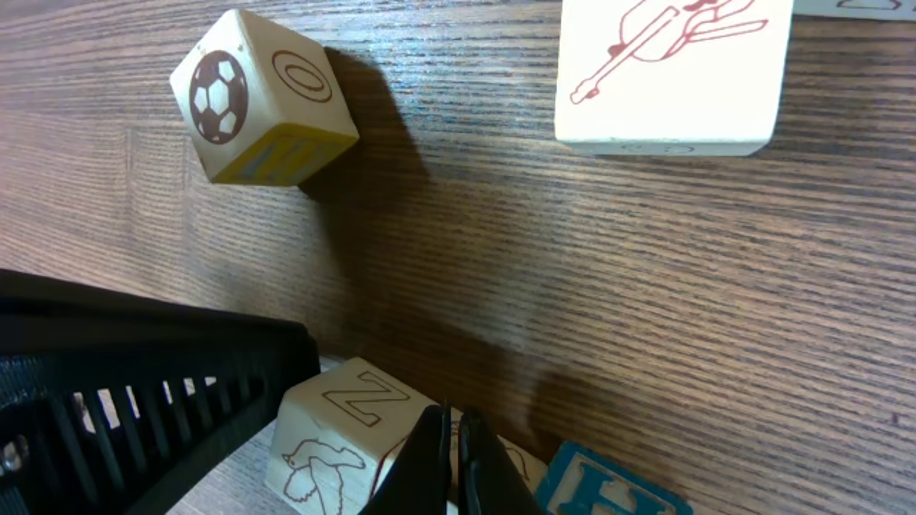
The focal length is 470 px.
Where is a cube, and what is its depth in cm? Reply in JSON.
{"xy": [255, 90], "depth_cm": 10.3}
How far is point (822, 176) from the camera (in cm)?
8.3
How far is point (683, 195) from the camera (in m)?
0.094
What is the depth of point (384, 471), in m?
0.098
